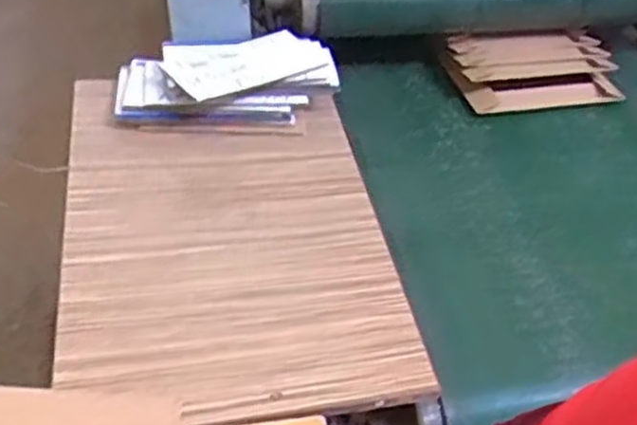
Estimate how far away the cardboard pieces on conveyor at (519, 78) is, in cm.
145.9
